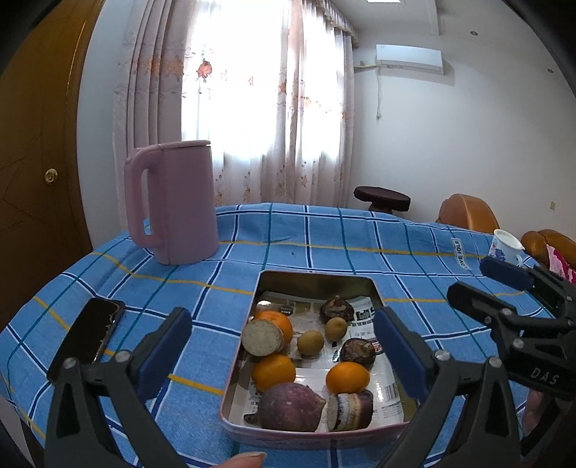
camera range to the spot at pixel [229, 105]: 0.980m.
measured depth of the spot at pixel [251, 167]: 1.267m.
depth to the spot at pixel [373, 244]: 0.437m.
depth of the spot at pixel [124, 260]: 0.325m.
